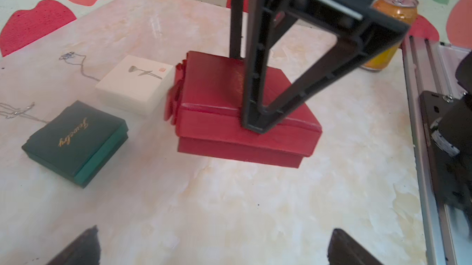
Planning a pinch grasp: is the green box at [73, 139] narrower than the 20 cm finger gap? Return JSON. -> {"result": true}
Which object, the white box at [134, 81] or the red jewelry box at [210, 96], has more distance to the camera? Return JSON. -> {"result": "white box"}
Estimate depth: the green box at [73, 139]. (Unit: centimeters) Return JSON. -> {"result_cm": 28.2}
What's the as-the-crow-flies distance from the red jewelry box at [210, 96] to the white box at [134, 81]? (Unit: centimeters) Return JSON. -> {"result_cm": 25.4}
